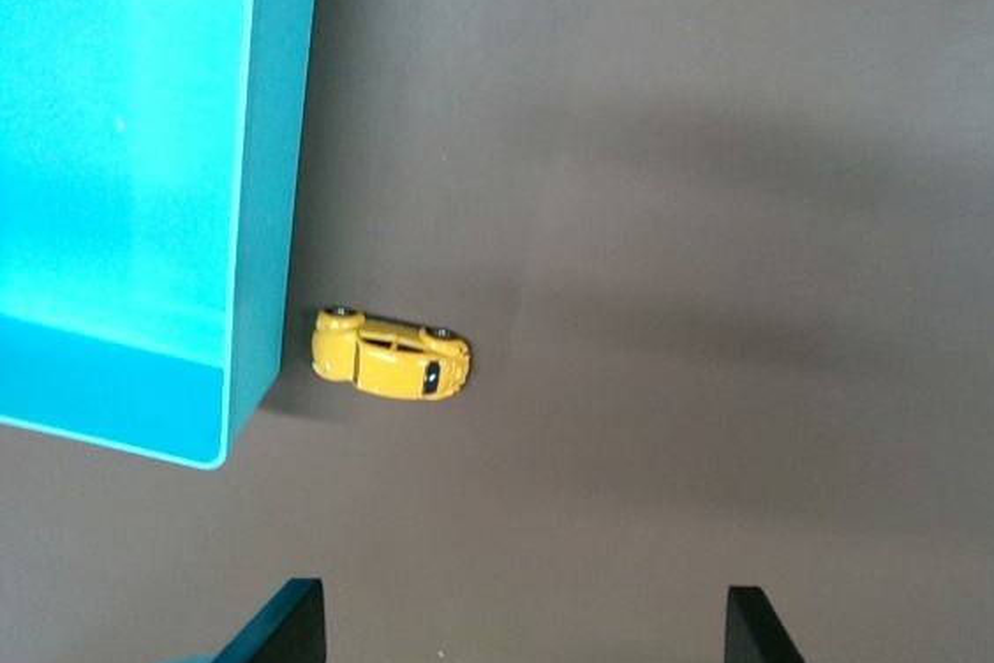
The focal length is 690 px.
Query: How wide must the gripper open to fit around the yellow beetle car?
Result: ~0.051 metres.
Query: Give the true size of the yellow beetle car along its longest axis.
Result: ~0.105 metres.
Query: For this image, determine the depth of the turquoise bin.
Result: ~0.398 metres.
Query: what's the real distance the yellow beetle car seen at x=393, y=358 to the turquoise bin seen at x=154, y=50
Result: ~0.228 metres.
